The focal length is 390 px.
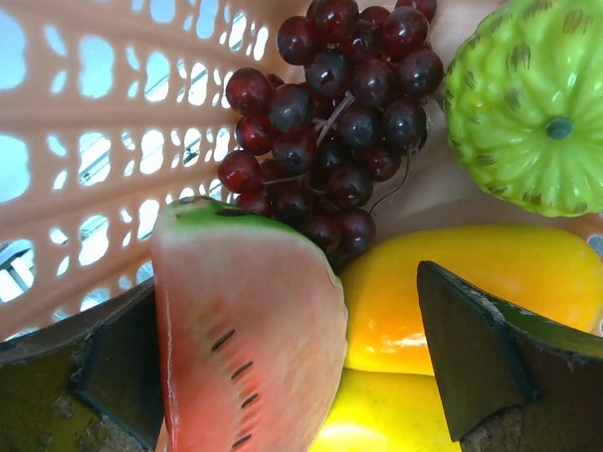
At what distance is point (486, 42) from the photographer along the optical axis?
11.8 cm

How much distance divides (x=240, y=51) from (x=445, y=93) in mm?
80

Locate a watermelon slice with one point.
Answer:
(249, 321)

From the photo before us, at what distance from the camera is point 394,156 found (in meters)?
0.17

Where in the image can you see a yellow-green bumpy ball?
(532,92)

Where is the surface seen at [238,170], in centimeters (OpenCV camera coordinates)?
(-2.6, -2.3, 16.0)

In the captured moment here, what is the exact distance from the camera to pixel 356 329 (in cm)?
16.2

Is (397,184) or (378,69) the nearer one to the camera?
(378,69)

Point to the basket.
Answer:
(75, 162)

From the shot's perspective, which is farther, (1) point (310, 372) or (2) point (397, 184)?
(2) point (397, 184)

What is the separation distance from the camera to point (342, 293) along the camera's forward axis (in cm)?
16.0

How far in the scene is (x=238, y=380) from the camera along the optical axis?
0.11 meters

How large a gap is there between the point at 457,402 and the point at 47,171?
0.407 ft

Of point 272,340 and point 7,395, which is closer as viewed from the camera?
point 7,395

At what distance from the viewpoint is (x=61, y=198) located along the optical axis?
99mm

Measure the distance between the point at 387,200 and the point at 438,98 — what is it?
50 mm

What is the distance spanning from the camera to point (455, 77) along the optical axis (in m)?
0.13

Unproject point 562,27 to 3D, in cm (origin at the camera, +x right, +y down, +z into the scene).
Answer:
(7.0, -5.3, 10.1)

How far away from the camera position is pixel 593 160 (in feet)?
0.36

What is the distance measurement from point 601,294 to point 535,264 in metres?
0.03

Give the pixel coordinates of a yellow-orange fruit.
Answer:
(522,269)
